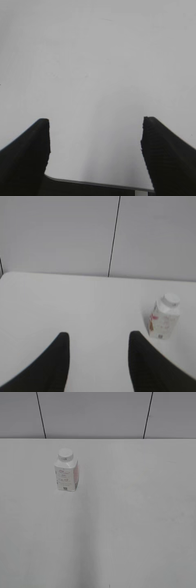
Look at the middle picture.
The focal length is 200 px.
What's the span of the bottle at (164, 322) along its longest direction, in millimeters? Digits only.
111
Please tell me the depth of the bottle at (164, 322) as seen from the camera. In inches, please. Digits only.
17.9
